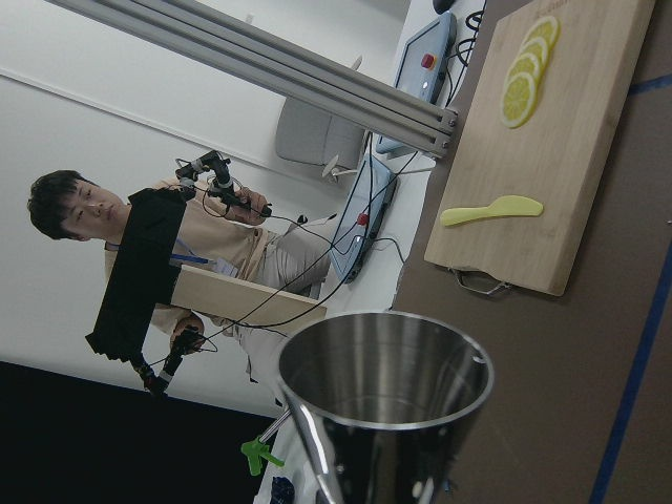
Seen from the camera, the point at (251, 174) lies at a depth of 253.8 cm.
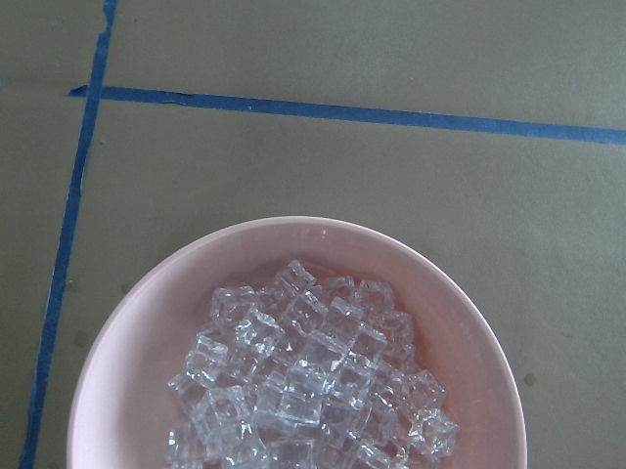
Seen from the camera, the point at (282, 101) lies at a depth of 32.5 cm.
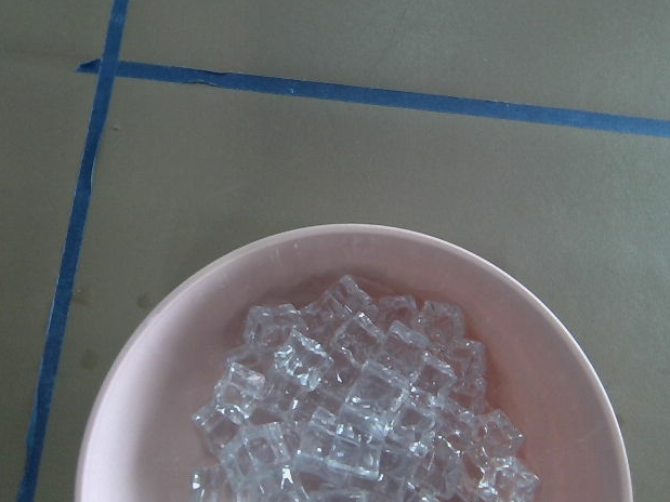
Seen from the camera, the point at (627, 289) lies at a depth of 28.5 cm.
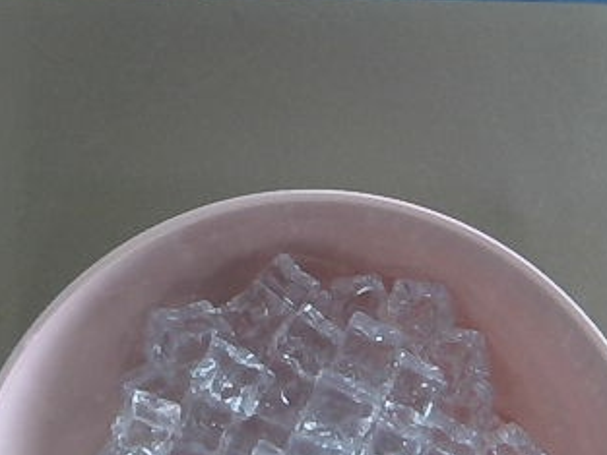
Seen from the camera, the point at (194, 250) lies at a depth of 28.0 cm.
